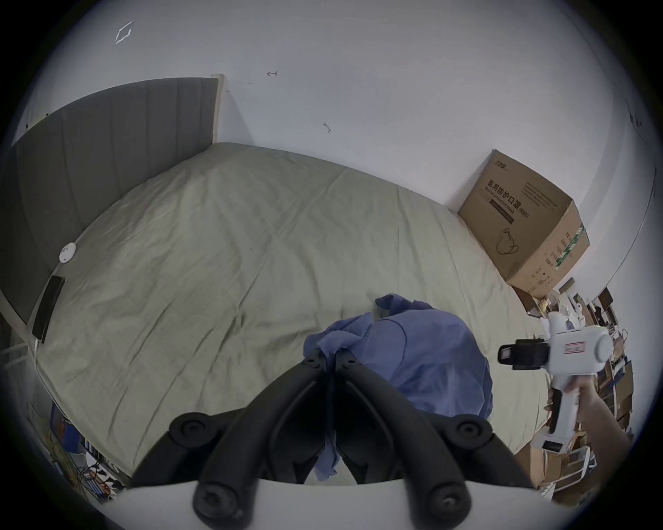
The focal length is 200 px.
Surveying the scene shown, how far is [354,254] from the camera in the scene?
0.43 meters

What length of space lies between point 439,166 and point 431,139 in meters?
0.16

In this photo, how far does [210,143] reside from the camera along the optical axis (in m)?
0.74

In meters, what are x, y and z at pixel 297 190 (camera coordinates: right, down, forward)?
(-0.105, -0.231, 0.570)

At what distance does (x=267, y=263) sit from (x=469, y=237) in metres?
0.94

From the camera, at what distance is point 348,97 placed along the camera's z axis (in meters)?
0.69

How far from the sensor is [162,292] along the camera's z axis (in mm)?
234

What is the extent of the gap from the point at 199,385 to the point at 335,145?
3.422ft

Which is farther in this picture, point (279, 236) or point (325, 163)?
point (325, 163)

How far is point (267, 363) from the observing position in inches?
8.89

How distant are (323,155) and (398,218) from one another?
559 millimetres

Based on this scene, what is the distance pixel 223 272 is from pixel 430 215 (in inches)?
32.54

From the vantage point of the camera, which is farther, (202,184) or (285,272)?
(202,184)

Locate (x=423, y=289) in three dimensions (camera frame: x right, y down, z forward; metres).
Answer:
(0.210, 0.054, 0.417)

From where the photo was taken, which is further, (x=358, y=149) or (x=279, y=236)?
(x=358, y=149)

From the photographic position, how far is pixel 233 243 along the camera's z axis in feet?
1.15

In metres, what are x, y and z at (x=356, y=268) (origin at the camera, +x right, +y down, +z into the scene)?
(0.051, 0.006, 0.399)

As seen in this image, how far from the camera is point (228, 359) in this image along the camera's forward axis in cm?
21.2

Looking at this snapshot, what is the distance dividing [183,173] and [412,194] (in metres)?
1.03

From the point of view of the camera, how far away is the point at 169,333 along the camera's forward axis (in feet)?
0.66

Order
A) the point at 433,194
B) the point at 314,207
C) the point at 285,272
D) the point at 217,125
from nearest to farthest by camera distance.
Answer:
1. the point at 285,272
2. the point at 314,207
3. the point at 217,125
4. the point at 433,194

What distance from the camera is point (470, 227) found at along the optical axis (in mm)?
942

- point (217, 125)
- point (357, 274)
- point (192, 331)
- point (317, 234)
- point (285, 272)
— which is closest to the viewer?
point (192, 331)
